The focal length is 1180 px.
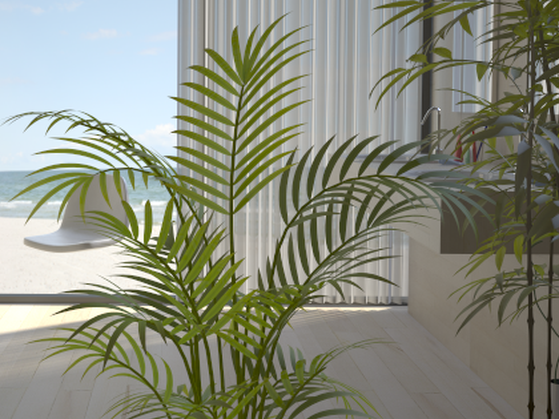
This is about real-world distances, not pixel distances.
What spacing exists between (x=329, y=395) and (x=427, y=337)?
10.3 ft

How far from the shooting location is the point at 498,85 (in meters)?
4.73

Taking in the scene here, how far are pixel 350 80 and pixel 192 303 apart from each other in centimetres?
381

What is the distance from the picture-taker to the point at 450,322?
4953 millimetres

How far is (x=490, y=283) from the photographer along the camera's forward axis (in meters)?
4.34

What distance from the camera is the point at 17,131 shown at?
1580 centimetres

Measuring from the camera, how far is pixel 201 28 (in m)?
5.69

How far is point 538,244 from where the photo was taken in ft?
11.1

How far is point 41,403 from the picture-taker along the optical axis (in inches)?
155

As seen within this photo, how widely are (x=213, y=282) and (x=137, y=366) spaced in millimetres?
2377

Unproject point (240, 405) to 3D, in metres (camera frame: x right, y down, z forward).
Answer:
(-0.07, 0.35, 2.12)

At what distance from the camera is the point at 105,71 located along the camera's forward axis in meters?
15.9

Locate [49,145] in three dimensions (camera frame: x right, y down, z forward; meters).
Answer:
(-3.14, -0.87, 15.89)

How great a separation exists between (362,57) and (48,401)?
258cm

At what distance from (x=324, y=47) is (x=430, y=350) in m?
1.63

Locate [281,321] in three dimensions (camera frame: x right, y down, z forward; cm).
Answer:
(0, 20, 209)

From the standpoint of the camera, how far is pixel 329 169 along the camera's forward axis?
2188 millimetres
